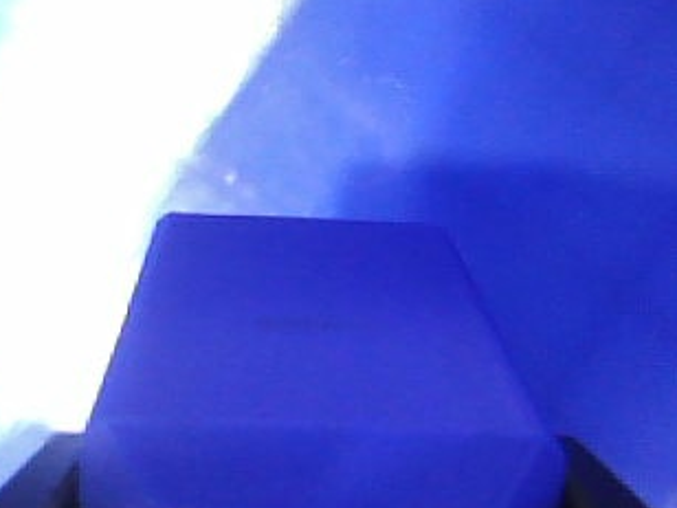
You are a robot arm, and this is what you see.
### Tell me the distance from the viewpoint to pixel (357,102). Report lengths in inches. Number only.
9

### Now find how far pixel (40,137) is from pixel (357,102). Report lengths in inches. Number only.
3

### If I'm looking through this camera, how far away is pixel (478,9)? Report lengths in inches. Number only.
9

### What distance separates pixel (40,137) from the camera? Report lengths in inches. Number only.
9

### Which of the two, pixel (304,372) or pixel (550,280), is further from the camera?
pixel (550,280)

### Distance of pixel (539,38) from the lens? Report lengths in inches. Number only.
9

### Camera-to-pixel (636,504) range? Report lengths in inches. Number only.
4

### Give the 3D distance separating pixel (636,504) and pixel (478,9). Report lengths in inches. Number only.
6

